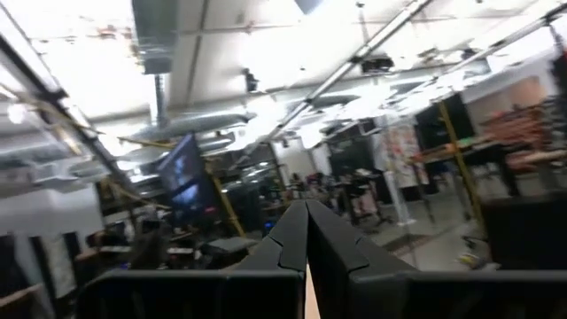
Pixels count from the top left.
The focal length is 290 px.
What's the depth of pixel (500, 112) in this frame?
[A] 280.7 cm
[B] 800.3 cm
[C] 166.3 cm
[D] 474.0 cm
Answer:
D
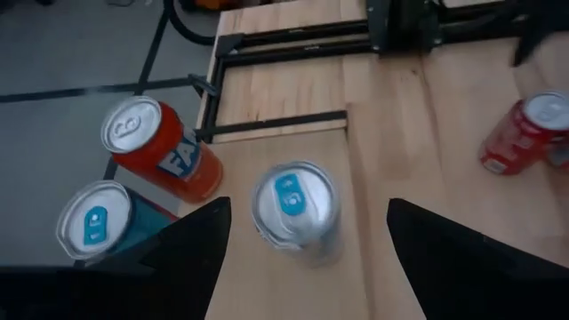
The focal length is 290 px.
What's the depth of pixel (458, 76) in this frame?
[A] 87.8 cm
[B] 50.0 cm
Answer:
B
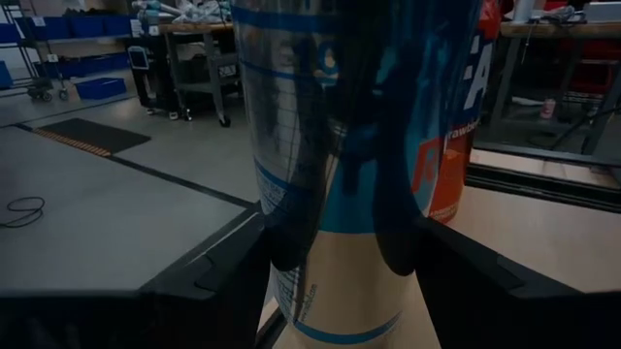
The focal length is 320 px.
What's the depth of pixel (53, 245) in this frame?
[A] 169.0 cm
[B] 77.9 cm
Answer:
A
